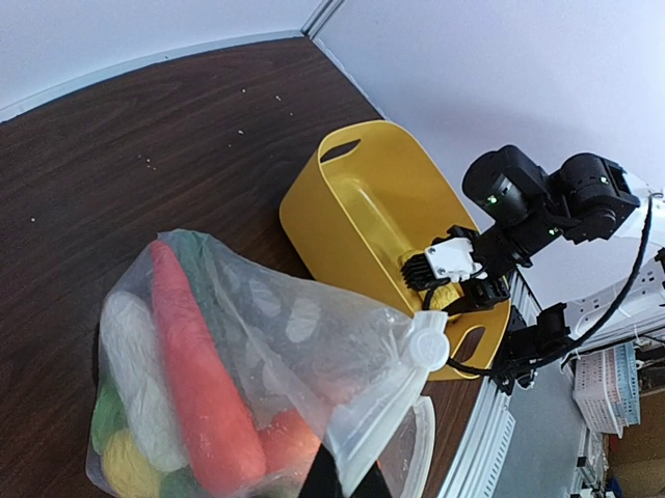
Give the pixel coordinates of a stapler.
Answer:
I don't see the stapler anywhere in the frame.
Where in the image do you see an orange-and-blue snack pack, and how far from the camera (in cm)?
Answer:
This photo doesn't show any orange-and-blue snack pack.
